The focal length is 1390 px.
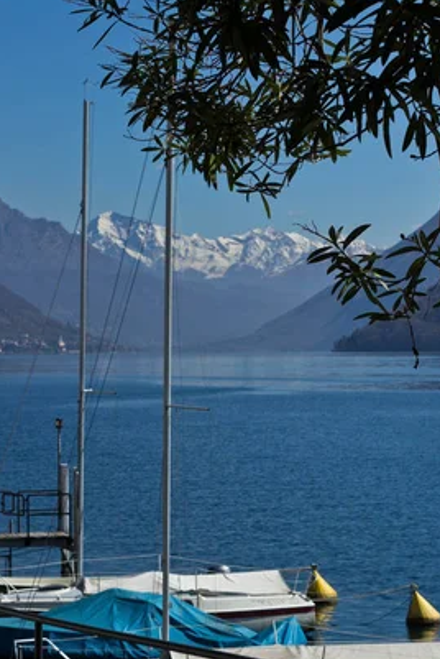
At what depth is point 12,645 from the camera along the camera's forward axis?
934 inches

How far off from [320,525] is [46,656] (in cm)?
2727

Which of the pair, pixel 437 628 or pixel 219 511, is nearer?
pixel 437 628

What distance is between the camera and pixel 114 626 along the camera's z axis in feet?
75.7

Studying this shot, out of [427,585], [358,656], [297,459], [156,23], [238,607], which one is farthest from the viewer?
[297,459]

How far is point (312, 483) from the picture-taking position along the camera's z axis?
212 feet

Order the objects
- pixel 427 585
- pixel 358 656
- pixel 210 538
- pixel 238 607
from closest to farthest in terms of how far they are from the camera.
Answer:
pixel 358 656
pixel 238 607
pixel 427 585
pixel 210 538

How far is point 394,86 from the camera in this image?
4.24m

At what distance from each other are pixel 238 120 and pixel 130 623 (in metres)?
18.0

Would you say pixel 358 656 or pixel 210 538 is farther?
pixel 210 538

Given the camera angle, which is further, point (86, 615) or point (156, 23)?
point (86, 615)

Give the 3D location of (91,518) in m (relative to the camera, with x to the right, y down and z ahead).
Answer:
(-4.65, 6.82, 50.01)

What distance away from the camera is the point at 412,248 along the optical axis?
4.87m

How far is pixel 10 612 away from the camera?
20.4 ft

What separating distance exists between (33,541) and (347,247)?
2929 centimetres

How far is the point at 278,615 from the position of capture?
2926 cm

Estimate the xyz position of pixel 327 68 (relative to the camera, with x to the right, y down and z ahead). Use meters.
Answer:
(0.36, -0.87, 4.64)

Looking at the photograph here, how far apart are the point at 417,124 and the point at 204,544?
40304 millimetres

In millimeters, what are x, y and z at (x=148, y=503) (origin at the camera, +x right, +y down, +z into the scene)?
(-2830, 6894, 54869)

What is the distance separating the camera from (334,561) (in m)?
40.3

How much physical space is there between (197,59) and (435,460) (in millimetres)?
76170

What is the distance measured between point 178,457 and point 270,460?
17.2 ft

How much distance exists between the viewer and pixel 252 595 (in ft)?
98.8
